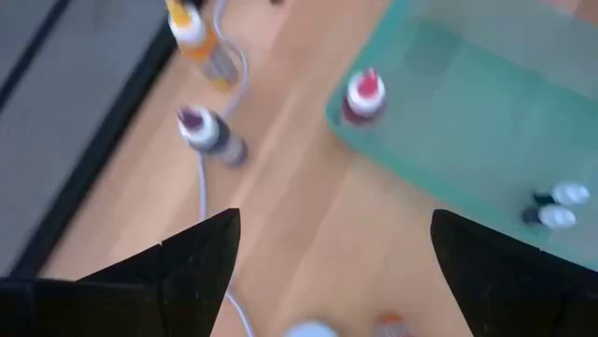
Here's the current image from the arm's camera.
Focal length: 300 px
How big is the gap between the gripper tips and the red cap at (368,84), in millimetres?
147 mm from the fingertips.
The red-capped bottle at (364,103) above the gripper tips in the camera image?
Yes.
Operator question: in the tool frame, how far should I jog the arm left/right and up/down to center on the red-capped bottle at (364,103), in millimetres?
You'd move 37 mm to the right and 26 mm up.
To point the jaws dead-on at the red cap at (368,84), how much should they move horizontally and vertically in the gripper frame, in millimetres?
To center the red cap at (368,84) on the tool axis, the gripper moves 39 mm to the right and 40 mm up.
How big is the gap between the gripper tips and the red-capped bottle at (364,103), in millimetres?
142 mm from the fingertips.
